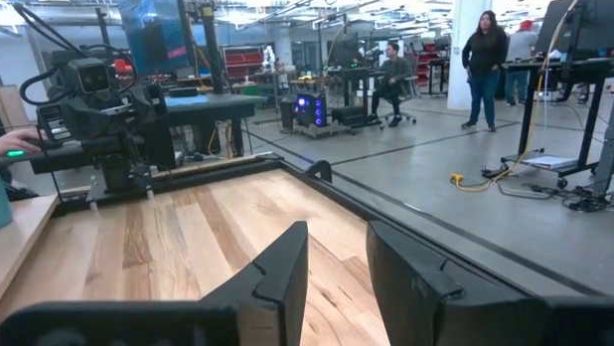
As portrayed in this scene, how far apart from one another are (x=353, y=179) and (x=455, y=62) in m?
3.403

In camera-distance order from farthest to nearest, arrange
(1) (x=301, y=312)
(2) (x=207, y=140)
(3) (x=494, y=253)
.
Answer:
(2) (x=207, y=140) > (3) (x=494, y=253) > (1) (x=301, y=312)

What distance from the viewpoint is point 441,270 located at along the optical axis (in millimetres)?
69

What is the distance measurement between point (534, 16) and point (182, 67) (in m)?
5.723

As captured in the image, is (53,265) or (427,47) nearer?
(53,265)

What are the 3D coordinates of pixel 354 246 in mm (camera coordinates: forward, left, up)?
(457, -67, -104)

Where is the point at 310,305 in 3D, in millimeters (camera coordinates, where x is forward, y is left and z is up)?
(347, -4, -144)

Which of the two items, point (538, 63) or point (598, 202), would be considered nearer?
point (598, 202)

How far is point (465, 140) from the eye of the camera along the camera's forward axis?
13.424 feet

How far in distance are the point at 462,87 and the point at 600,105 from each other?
277.1cm

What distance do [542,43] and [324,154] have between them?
2.312 m

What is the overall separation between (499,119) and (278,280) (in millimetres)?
5697

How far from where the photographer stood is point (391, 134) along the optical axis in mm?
4622

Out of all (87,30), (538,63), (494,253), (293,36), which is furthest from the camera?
(293,36)

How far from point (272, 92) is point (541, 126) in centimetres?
385.0

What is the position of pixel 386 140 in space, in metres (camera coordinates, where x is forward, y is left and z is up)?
(4.300, -1.064, 0.428)

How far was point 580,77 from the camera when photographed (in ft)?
7.890

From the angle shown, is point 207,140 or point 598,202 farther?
point 207,140

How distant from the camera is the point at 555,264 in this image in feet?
5.566

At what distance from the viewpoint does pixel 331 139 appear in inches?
181.40

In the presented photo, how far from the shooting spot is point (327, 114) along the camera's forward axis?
484.2 cm

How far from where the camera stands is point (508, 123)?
4621 millimetres

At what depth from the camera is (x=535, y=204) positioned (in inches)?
93.62
